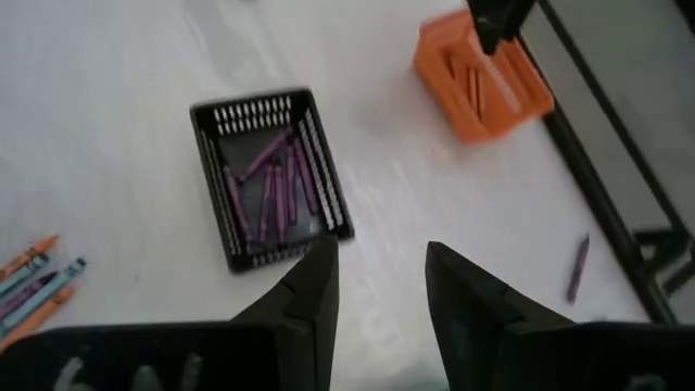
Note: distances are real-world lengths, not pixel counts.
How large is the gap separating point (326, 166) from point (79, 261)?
9.21 inches

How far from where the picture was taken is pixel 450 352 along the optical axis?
84mm

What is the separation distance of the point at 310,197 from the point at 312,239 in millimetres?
44

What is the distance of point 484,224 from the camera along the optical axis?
42.5 centimetres

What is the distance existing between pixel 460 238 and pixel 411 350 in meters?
0.138

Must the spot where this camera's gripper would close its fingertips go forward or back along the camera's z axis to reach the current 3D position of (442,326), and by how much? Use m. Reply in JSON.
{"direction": "back", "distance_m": 0.021}

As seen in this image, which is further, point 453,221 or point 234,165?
point 453,221

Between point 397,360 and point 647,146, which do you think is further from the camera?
point 647,146

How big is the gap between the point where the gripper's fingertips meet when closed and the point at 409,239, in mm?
294

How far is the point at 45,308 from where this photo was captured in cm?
29.1

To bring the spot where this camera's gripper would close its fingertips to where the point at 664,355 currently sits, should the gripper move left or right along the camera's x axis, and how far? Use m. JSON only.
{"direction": "right", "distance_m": 0.023}

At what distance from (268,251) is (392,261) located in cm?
13.4

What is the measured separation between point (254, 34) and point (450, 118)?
247 millimetres

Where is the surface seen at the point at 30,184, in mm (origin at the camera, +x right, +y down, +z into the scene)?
(-286, -10, 312)

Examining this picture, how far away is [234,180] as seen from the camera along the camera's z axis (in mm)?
349

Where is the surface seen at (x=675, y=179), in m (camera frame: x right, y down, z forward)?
(1.488, -0.071, 1.584)

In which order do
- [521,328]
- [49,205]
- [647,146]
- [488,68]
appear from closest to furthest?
[521,328], [49,205], [488,68], [647,146]

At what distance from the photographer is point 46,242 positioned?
0.302 metres

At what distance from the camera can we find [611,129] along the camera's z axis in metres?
1.546

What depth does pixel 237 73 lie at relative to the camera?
0.384m

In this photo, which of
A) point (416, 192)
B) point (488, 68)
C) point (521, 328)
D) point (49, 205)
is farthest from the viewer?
point (488, 68)

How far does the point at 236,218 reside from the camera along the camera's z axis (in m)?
0.345

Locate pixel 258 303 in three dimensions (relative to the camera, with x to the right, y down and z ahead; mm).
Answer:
(-17, 21, 67)

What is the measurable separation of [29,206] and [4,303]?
0.082m

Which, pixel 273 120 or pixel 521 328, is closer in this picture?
pixel 521 328

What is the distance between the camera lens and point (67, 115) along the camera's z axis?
331 millimetres

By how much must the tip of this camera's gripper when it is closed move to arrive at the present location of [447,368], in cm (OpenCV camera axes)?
(1.4, 2.4, -2.3)
